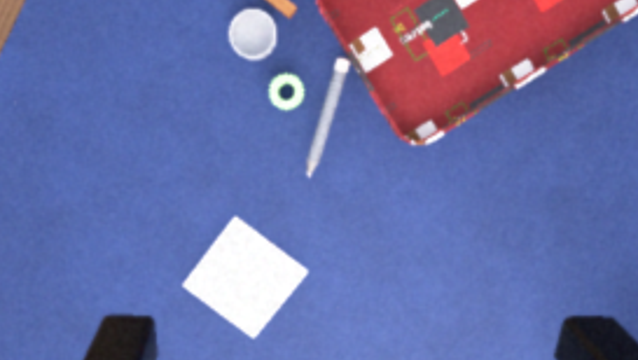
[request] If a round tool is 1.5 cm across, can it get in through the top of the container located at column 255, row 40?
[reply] yes
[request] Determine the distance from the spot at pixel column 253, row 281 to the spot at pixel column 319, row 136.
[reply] about 13.2 cm
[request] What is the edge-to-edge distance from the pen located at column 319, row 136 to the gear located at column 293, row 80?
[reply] about 1.7 cm
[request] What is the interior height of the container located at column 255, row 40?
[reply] about 1.3 cm
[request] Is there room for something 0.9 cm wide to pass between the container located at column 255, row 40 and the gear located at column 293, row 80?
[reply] yes
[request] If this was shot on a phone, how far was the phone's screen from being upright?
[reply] about 83 deg
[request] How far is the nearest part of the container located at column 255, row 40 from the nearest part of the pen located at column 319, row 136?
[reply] about 4.9 cm
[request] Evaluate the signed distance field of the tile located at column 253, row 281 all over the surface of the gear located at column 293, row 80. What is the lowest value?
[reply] about 9.5 cm
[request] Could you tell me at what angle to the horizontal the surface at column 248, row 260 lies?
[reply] about 0 deg
